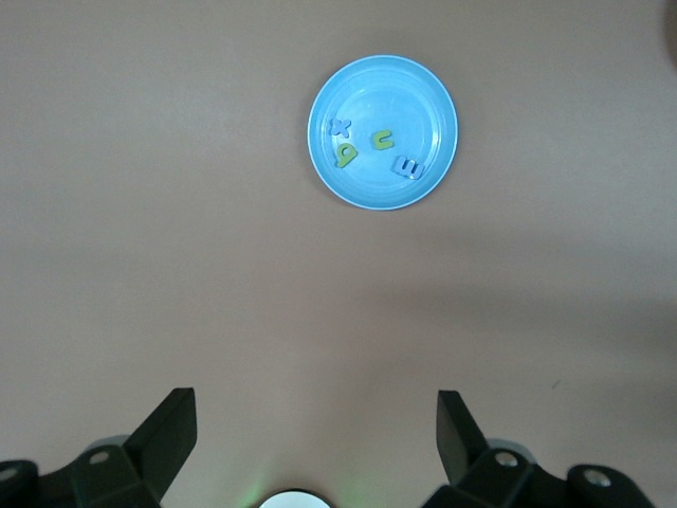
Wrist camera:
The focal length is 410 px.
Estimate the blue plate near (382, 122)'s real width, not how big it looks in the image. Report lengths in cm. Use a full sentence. The breadth of the blue plate near (382, 122) is about 19.9 centimetres.
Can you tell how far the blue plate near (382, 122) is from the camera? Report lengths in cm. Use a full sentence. Measured from the camera, the blue plate near (382, 122) is 56.2 centimetres away.
